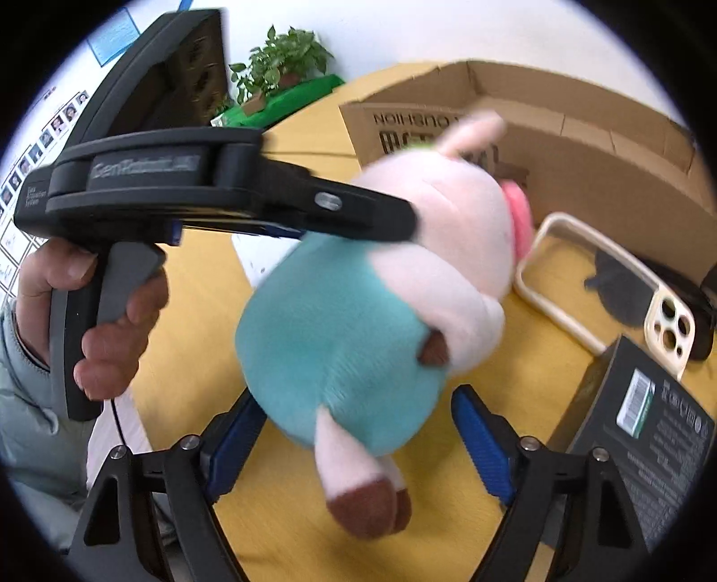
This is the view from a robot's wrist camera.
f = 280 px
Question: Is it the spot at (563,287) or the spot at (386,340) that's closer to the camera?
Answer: spot at (386,340)

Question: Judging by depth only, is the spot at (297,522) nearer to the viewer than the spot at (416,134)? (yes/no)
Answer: Yes

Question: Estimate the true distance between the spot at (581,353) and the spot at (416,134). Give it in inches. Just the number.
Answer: 7.2

